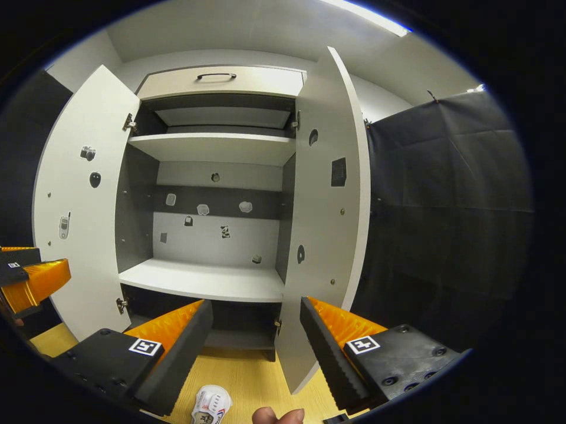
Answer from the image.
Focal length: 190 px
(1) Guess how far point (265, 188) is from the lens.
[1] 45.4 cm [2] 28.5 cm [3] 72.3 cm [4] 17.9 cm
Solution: [3]
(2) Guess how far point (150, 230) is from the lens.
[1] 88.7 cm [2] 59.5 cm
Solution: [2]
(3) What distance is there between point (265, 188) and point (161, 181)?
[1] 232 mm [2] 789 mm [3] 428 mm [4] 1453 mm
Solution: [3]
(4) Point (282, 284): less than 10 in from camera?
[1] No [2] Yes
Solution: [1]
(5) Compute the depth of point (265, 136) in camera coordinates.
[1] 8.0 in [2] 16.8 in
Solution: [2]
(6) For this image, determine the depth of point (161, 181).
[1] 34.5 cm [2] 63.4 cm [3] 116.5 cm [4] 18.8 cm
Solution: [2]
